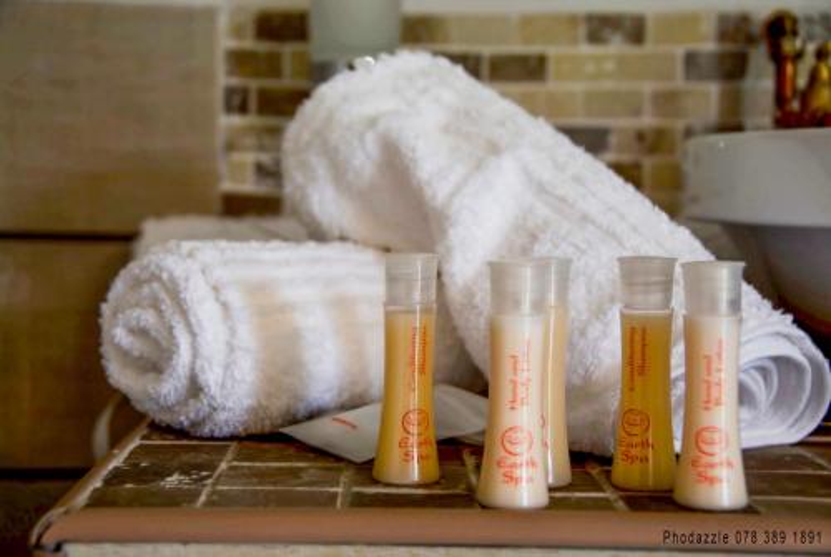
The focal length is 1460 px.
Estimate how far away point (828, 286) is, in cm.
68.2
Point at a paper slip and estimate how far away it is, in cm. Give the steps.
Location: (368, 423)
Endpoints: (281, 431), (486, 408)
Size in the image = √((486 − 281)² + (431 − 408)²) = 206 px
Actual size ≈ 9.2 cm
Distance from the camera = focal length × actual size ÷ size in the image = 1460 × 9.2 ÷ 206 = 65.2 cm
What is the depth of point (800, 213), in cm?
65.4
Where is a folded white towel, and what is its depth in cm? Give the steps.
Location: (255, 335)
Endpoints: (105, 335), (454, 335)
Size in the image = 454 − 105 = 349 px
Actual size ≈ 16.1 cm
Distance from the camera = focal length × actual size ÷ size in the image = 1460 × 16.1 ÷ 349 = 67.4 cm
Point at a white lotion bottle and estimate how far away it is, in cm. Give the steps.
Location: (710, 388)
Endpoints: (710, 507), (713, 261)
Size in the image = √((713 − 710)² + (507 − 261)²) = 246 px
Actual size ≈ 9.4 cm
Distance from the camera = focal length × actual size ÷ size in the image = 1460 × 9.4 ÷ 246 = 55.8 cm
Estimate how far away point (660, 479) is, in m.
0.59
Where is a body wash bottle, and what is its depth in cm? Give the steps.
Location: (516, 386)
Endpoints: (512, 506), (519, 260)
Size in the image = √((519 − 512)² + (506 − 260)²) = 246 px
Actual size ≈ 9.4 cm
Distance from the camera = focal length × actual size ÷ size in the image = 1460 × 9.4 ÷ 246 = 55.8 cm
